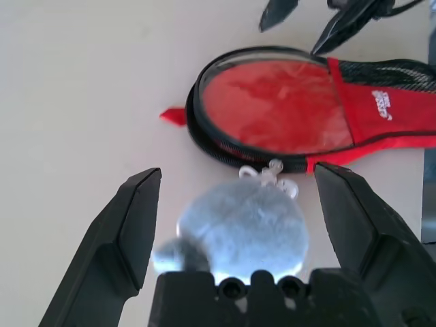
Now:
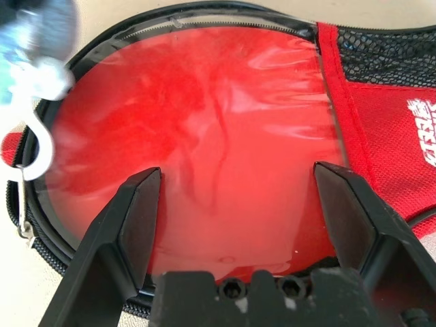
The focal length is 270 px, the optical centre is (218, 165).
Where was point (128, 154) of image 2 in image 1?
[207, 105]
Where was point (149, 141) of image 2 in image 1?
[218, 102]
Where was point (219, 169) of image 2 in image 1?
[248, 118]
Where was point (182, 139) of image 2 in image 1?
[234, 104]
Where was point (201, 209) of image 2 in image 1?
[235, 131]
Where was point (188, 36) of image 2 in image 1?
[249, 62]
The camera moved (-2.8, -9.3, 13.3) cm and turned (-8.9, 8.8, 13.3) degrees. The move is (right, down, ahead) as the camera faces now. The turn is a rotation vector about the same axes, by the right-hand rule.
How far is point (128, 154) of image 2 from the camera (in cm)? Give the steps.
Same point in image 1: (207, 105)
Lens distortion: small
Without the rotation = (207, 105) rotated by (8.9, -8.8, -13.3) degrees = (144, 67)
Parallax in y = 67 - 154 = -87 px
Pixels from centre = 67 - 165 = -98 px
Depth = (focal length * move down - pixels from centre * move ahead) / parallax = (270 * (-9.3) - (-98) * 13.3) / (-87) = (-2511 - (-1303.4)) / (-87) = -1207.6 / (-87) = 13.9 cm
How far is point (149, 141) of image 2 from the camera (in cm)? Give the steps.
Same point in image 1: (218, 102)
Lens distortion: small
Without the rotation = (218, 102) rotated by (8.9, -8.8, -13.3) degrees = (155, 61)
Parallax in y = 61 - 141 = -80 px
Pixels from centre = 61 - 165 = -104 px
Depth = (focal length * move down - pixels from centre * move ahead) / parallax = (270 * (-9.3) - (-104) * 13.3) / (-80) = (-2511 - (-1383.2)) / (-80) = -1127.8 / (-80) = 14.1 cm
